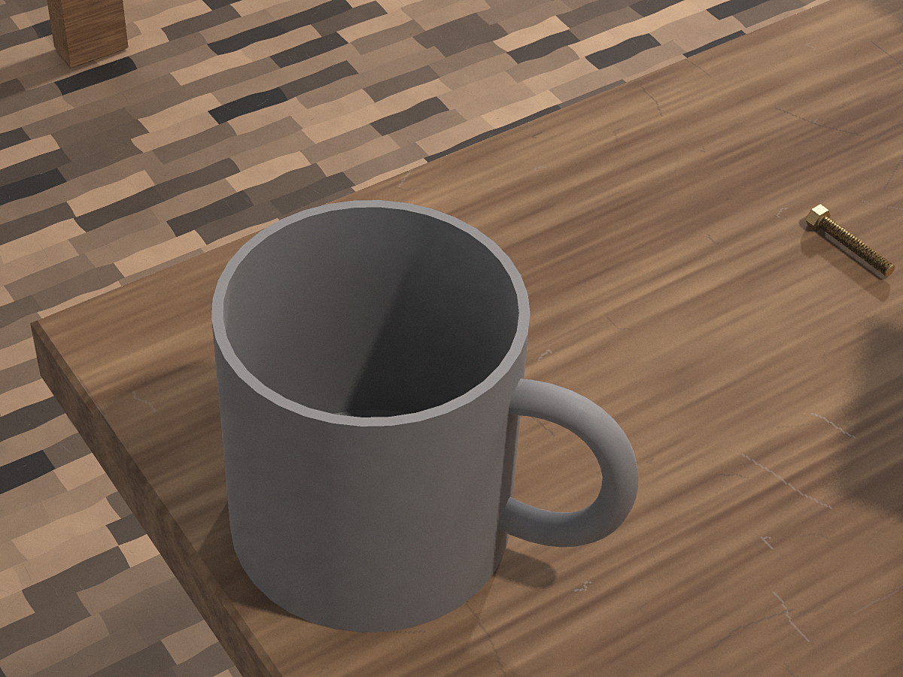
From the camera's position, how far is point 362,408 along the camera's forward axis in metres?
0.57

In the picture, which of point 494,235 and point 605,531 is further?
point 494,235

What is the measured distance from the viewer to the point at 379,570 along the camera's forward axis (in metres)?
0.49

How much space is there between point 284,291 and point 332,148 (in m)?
1.38

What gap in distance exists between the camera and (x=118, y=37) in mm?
1964

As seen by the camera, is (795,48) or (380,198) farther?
(795,48)

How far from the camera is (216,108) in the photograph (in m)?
1.92

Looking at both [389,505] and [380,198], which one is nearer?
[389,505]

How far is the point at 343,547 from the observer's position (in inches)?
19.13

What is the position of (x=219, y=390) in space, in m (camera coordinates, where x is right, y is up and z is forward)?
(-0.063, -0.014, 0.486)

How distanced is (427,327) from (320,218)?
0.05m

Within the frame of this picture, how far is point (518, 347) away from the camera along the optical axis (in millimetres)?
470

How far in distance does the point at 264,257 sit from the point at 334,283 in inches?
1.25

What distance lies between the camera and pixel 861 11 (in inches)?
28.86

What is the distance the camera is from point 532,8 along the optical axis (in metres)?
2.06

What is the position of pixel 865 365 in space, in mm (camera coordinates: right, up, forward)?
(138, -9, 595)

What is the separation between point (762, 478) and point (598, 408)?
106mm
